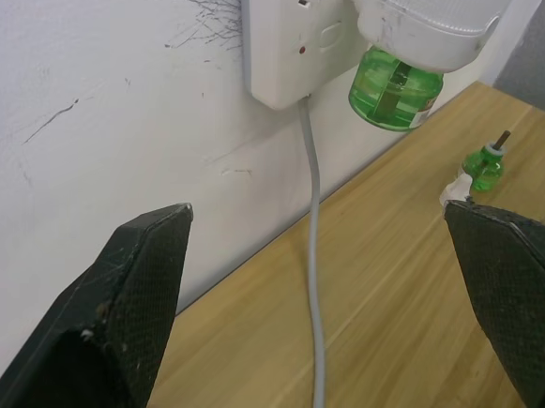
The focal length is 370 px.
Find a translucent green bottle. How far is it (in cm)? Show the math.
Position in the image: (393, 94)
Opposite edges: (355, 77), (430, 109)
Span in pixels = √((430 − 355)² + (109 − 77)²) = 82 px
Actual span ≈ 4.1 cm
Distance = focal length × actual span ÷ span in pixels = 370 × 4.1 ÷ 82 = 18.5 cm
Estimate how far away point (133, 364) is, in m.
0.066
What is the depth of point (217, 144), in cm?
23.4
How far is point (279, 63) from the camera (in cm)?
17.5
